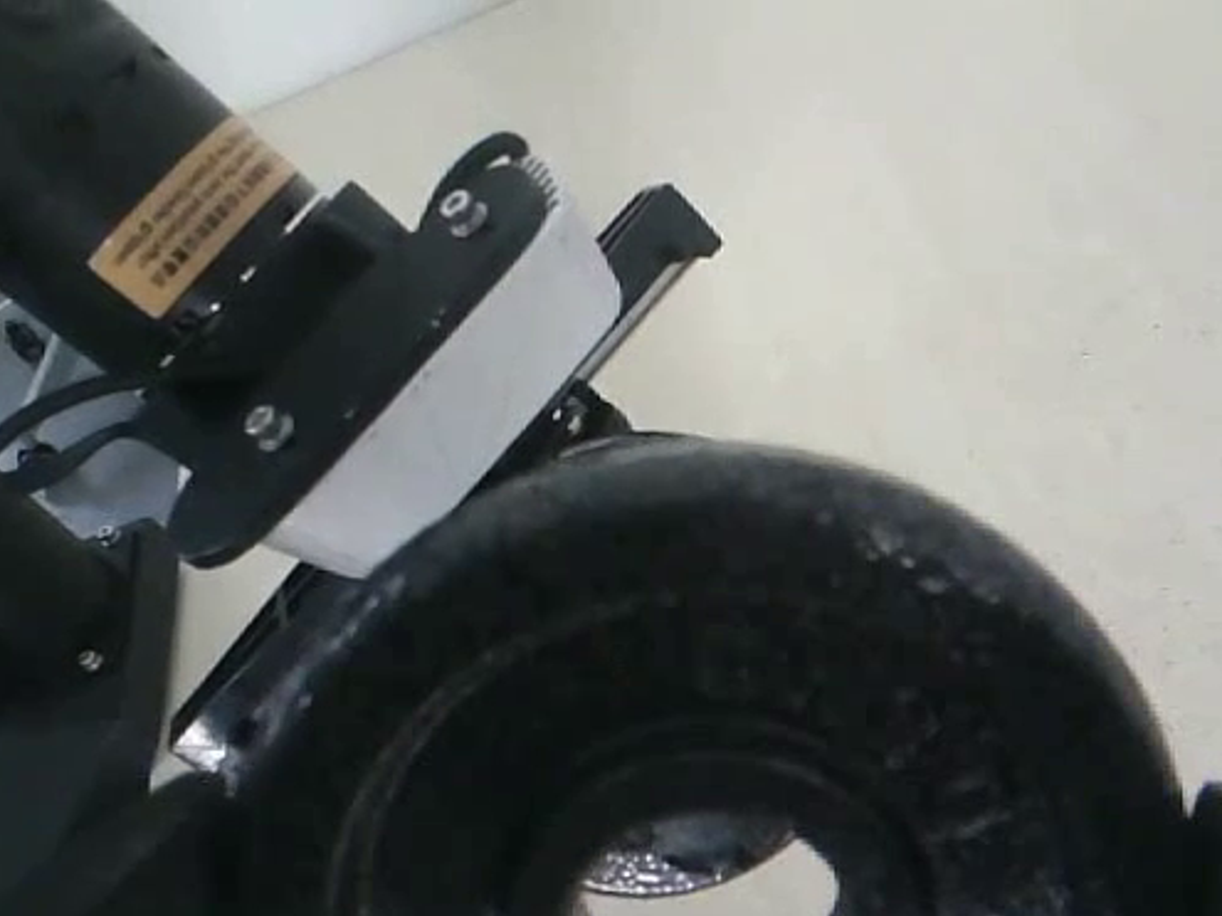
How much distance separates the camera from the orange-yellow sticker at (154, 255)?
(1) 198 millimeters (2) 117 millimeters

(1) 198 millimeters

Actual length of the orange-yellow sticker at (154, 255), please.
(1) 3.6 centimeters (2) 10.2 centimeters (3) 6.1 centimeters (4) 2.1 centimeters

(1) 3.6 centimeters

